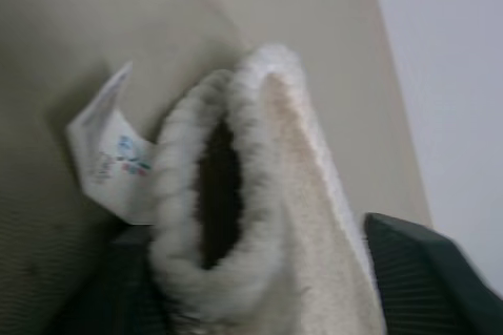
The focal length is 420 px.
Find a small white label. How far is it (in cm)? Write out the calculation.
Pixel: (112, 154)
Edges: (98, 93), (133, 224)
Span in the image = sqrt((133 - 98)**2 + (224 - 93)**2) = 136 px
Actual span ~ 2.7 cm
Depth = focal length * actual span / span in the image = 420 * 2.7 / 136 = 8.3 cm
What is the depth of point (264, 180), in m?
0.086
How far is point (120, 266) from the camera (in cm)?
7.5
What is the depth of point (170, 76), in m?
0.105
